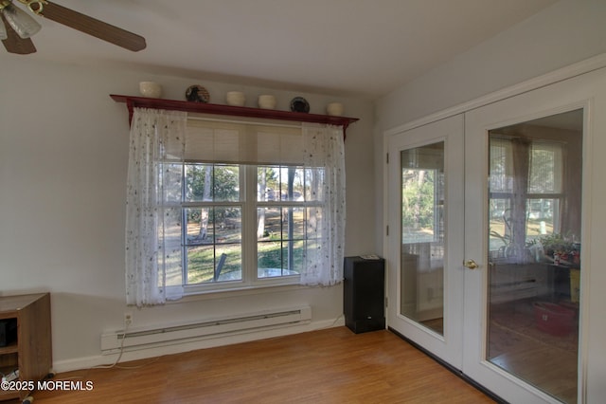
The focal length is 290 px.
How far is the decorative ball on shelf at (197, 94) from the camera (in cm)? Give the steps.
Edges: (184, 94), (209, 94)
Physical size ~ 22.7 cm
Size in pixels = 209 - 184 = 25 px
Depth = focal length * physical size / size in pixels = 290 * 22.7 / 25 = 263.3 cm
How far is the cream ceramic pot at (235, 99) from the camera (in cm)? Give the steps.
Edges: (226, 98), (245, 98)
Physical size ~ 18.4 cm
Size in pixels = 245 - 226 = 19 px
Depth = focal length * physical size / size in pixels = 290 * 18.4 / 19 = 280.8 cm
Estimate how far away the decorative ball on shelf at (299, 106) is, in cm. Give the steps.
Edges: (289, 105), (310, 105)
Physical size ~ 20.6 cm
Size in pixels = 310 - 289 = 21 px
Depth = focal length * physical size / size in pixels = 290 * 20.6 / 21 = 284.5 cm
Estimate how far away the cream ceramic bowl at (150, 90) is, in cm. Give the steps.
Edges: (139, 89), (162, 89)
Physical size ~ 19.7 cm
Size in pixels = 162 - 139 = 23 px
Depth = focal length * physical size / size in pixels = 290 * 19.7 / 23 = 248.4 cm
